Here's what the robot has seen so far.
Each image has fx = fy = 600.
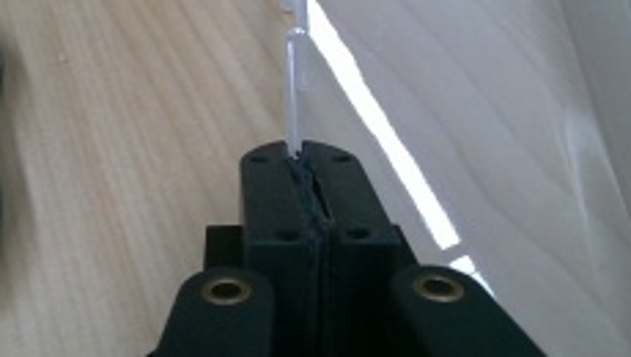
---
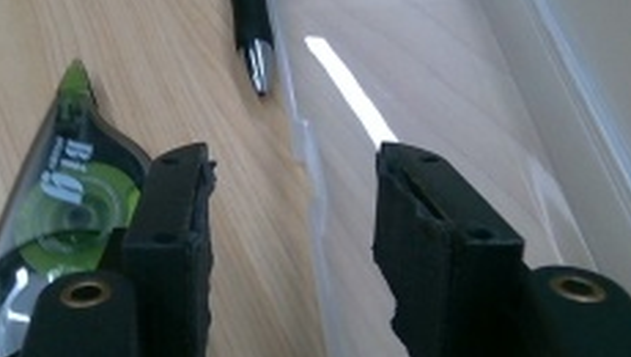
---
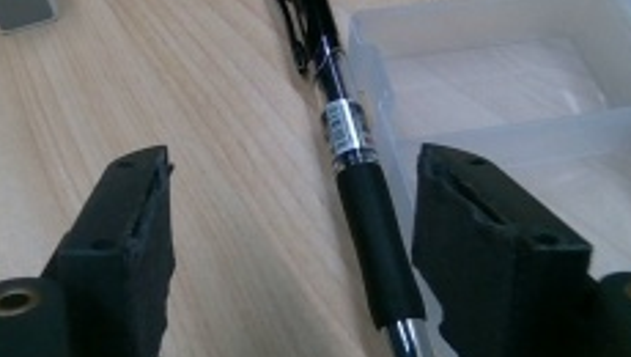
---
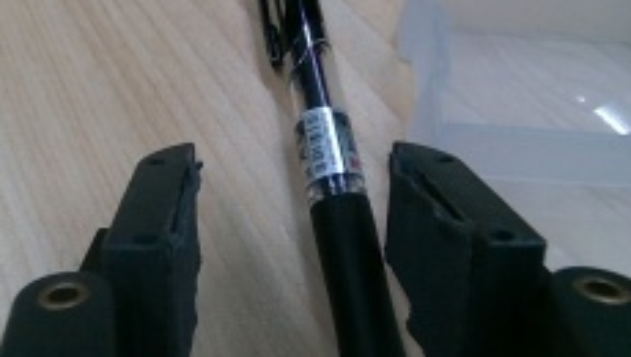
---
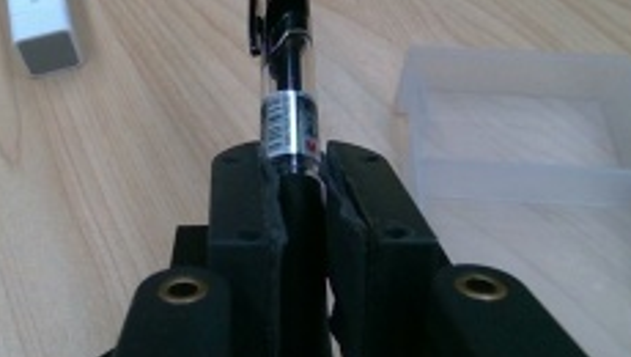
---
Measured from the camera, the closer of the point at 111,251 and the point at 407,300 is the point at 407,300.
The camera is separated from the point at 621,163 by 7.8 inches.
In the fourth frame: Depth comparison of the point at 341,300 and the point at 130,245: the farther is the point at 341,300.
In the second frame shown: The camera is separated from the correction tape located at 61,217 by 5.3 inches.
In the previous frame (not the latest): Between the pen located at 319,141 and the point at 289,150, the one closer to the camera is the pen located at 319,141.
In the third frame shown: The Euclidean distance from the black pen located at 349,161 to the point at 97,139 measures 2.7 inches.
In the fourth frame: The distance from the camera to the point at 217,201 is 4.8 inches.
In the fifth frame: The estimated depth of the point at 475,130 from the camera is 7.9 inches.
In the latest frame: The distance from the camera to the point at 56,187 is 6.9 inches.
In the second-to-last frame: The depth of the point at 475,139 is 4.7 inches.
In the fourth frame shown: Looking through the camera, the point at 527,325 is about 2.9 inches away.
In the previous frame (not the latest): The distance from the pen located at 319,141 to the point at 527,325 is 1.8 inches.
